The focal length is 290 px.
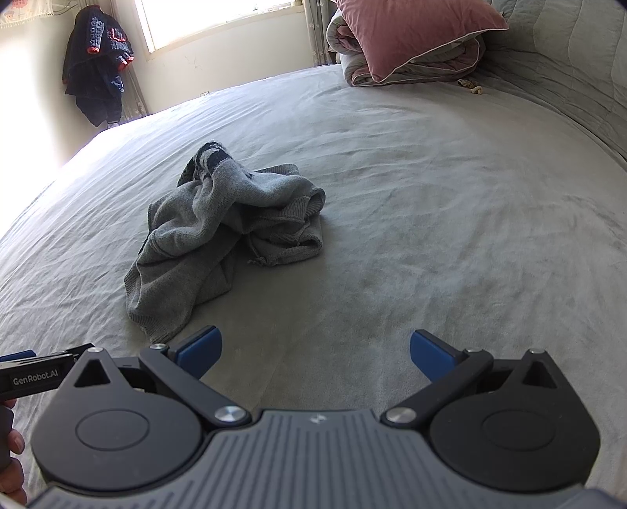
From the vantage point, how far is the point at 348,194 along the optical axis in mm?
349

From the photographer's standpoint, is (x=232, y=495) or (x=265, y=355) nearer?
(x=232, y=495)

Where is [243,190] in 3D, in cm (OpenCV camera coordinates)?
(-5.5, -5.3, 21.5)

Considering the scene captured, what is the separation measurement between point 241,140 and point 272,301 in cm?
46.1

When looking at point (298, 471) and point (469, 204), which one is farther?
point (469, 204)

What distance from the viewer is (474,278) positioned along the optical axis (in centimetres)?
22.4

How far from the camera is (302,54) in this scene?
1959 mm

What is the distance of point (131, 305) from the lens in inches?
9.80

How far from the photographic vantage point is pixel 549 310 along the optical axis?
7.18 inches

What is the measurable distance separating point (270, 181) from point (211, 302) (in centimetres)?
12.7

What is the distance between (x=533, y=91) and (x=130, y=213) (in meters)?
0.988

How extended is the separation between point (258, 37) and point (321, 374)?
2.555m

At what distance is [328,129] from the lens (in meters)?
0.521

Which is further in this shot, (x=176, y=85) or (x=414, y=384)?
(x=176, y=85)

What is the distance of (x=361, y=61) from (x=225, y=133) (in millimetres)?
494

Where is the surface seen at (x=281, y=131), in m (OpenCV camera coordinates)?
(-0.074, -0.269, 0.568)

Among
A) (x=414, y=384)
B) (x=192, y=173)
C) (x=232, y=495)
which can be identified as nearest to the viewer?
(x=232, y=495)

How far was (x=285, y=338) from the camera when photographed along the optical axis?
21.7 cm

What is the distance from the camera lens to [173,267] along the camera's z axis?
9.69 inches

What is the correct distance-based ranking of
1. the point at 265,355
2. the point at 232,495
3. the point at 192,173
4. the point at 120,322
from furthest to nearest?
the point at 192,173, the point at 120,322, the point at 265,355, the point at 232,495

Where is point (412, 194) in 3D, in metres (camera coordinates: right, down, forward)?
(0.115, -0.077, 0.328)

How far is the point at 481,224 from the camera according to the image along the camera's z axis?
0.272 m

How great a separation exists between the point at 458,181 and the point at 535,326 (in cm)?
21.9
